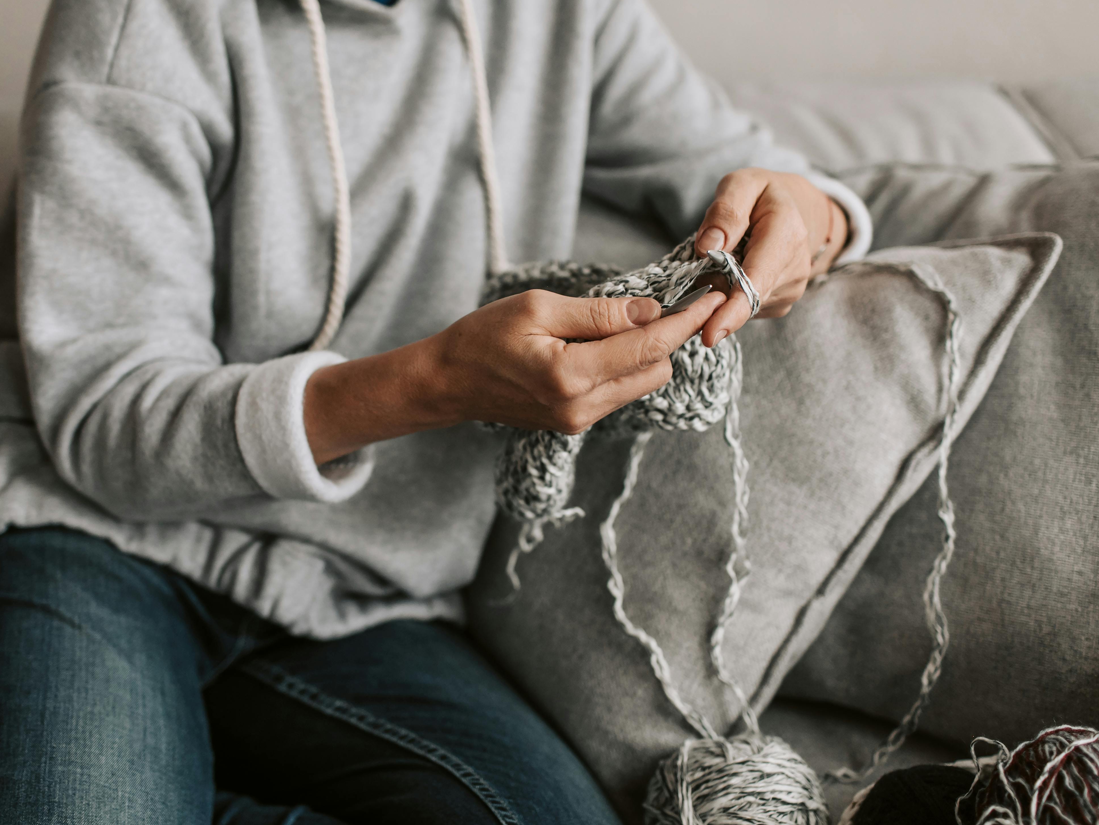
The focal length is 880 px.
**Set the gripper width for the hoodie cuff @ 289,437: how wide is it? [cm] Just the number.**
8.7

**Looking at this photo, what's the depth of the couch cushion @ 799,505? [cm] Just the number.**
53.1

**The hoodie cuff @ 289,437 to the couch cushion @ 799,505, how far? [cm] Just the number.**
30.4

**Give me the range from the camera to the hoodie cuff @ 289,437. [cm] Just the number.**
50.1

